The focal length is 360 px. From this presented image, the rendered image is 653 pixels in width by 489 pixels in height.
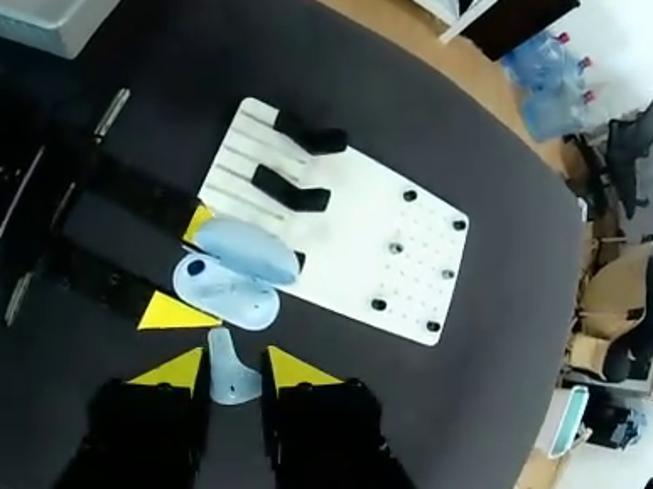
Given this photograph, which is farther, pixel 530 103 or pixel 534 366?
pixel 530 103

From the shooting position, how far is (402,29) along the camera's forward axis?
1.45m

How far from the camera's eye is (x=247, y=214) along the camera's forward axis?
309 mm

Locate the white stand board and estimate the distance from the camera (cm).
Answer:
(378,236), 36.3 cm

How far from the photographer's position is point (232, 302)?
0.494 feet

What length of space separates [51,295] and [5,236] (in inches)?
6.55

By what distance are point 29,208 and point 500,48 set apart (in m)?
2.14

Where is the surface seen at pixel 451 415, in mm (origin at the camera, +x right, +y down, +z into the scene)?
(169, 216, 401)

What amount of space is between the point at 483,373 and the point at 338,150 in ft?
1.14

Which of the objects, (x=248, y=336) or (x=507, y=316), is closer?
(x=248, y=336)

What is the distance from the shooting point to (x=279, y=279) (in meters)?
0.15

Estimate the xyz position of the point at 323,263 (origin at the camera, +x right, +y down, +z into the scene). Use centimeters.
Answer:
(-0.3, 1.8, 33.5)

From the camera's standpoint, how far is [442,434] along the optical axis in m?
0.40

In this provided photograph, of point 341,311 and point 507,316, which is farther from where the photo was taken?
point 507,316

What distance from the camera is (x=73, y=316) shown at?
0.25 meters

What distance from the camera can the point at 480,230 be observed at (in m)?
0.43

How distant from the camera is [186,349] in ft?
0.94

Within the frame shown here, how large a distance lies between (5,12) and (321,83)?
1.098ft
